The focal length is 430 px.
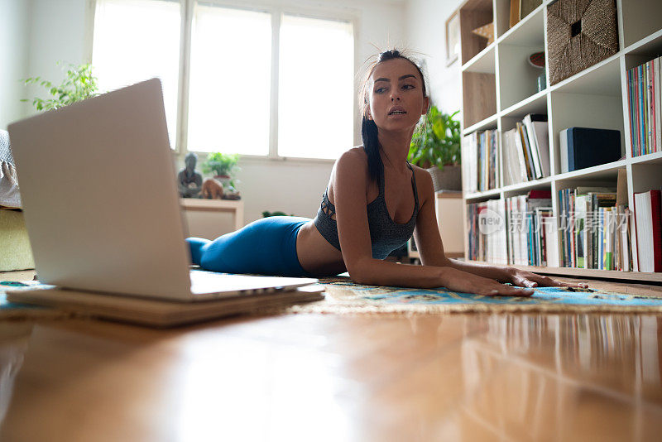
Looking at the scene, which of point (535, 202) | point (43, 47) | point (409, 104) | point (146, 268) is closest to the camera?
point (146, 268)

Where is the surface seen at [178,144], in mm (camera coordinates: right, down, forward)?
(-1454, -729, 4113)

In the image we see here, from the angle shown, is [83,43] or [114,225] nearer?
[114,225]

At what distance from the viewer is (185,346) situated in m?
0.49

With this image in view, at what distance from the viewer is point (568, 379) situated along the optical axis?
0.37m

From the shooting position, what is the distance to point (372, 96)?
4.76 feet

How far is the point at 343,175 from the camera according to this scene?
126 cm

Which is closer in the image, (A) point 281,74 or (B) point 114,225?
(B) point 114,225

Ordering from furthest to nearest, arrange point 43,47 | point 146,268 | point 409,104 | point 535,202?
1. point 43,47
2. point 535,202
3. point 409,104
4. point 146,268

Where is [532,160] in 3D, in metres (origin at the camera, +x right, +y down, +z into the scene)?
(1.05, -0.32, 2.26)

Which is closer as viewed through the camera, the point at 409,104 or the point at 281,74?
the point at 409,104

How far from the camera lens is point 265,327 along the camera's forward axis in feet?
1.98

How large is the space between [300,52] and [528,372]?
4.51 meters

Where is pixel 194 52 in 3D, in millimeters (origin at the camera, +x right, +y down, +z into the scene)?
(-1334, -1640, 4207)

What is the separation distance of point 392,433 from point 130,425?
0.54ft

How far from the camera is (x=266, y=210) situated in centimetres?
427

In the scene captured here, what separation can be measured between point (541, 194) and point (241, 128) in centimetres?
295

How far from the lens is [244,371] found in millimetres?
398

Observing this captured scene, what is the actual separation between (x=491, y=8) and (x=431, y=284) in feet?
8.81

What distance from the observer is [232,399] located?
12.6 inches

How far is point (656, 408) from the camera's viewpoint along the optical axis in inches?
12.1

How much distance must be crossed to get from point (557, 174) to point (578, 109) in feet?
1.15

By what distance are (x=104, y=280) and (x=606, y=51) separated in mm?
2014
